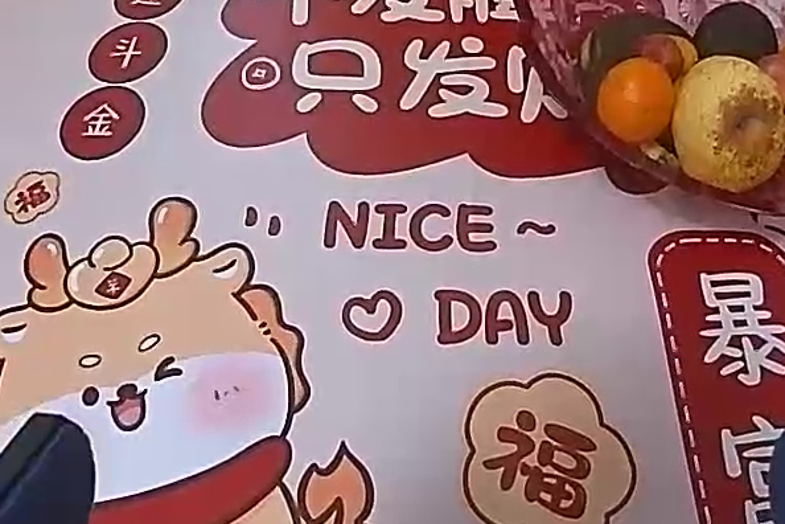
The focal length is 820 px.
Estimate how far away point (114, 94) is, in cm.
48.7
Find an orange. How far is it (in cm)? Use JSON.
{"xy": [636, 99], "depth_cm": 40.0}
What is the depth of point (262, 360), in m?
0.375
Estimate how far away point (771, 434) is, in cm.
35.8
